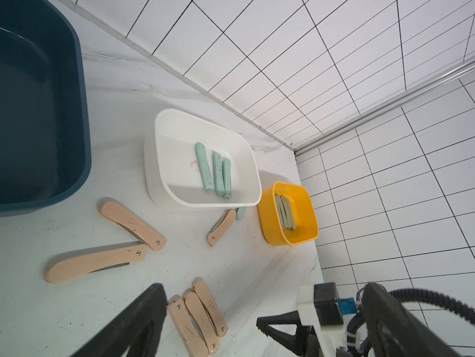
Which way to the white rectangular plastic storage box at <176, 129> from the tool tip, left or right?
left
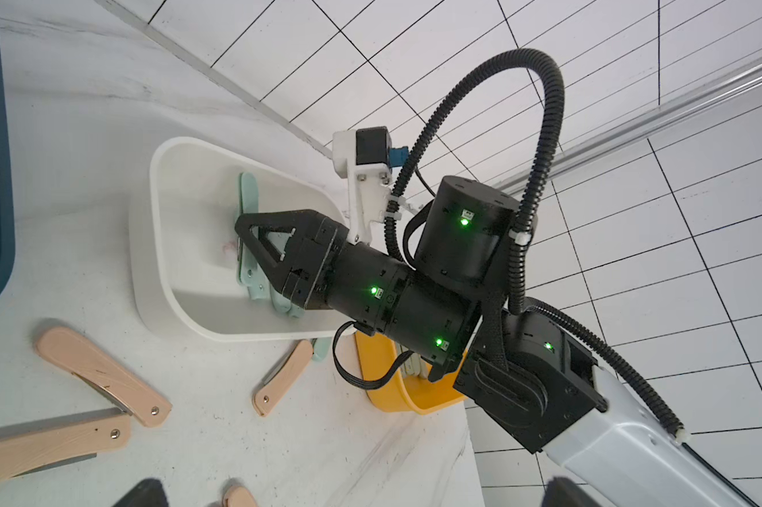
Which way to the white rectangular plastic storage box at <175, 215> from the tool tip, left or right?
left
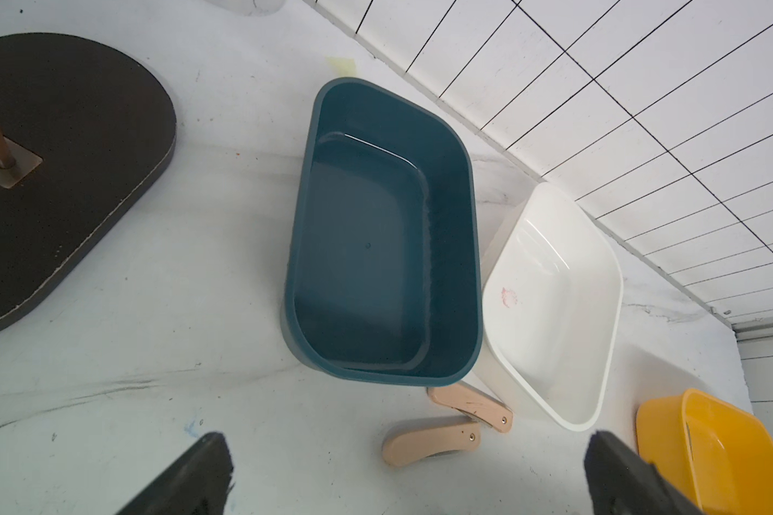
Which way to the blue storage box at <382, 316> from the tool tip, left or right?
left
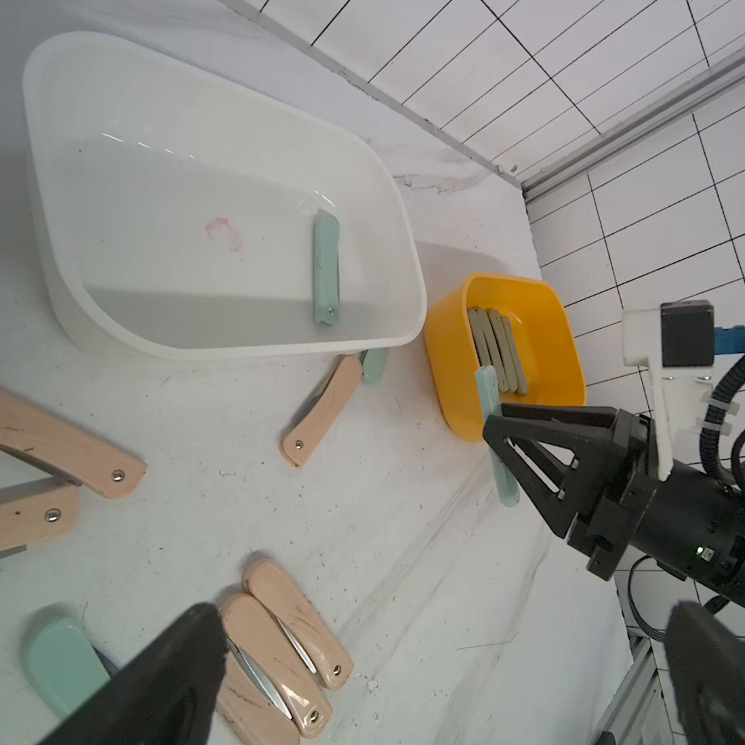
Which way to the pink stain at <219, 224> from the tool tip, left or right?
left
